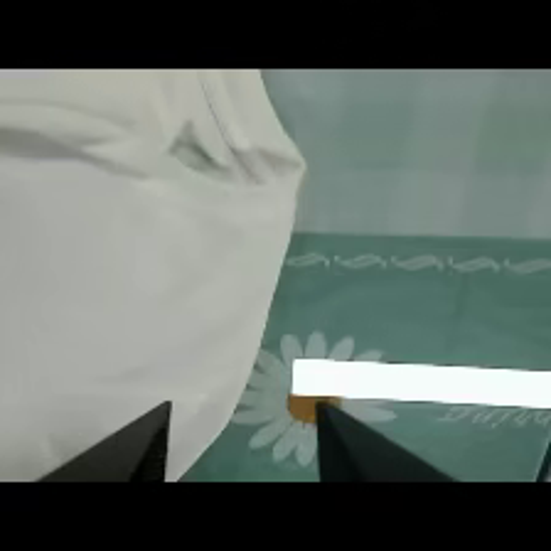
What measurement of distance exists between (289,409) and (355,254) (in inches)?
5.25

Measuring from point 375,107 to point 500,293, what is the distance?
0.158 m

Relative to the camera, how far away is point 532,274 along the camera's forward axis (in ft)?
1.236

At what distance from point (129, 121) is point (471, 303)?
253 millimetres

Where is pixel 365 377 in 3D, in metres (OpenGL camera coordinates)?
(0.093, -0.053, -0.415)

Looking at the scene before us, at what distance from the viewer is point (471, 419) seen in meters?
0.428

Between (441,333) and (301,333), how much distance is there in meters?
0.099

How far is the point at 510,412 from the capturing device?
42.4cm

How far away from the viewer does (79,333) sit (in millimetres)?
397

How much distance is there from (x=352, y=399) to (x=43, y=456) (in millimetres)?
242

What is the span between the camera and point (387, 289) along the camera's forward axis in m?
0.382

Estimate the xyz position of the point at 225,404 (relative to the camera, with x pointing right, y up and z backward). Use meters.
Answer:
(-0.011, -0.073, -0.418)

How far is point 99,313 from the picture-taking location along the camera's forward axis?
38.8cm

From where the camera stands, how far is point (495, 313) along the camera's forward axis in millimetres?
391

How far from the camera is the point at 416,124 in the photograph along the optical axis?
1.070 ft

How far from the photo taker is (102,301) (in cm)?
38.4

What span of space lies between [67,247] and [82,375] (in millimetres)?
99

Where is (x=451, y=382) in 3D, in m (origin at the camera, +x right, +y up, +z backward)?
(0.156, -0.056, -0.415)
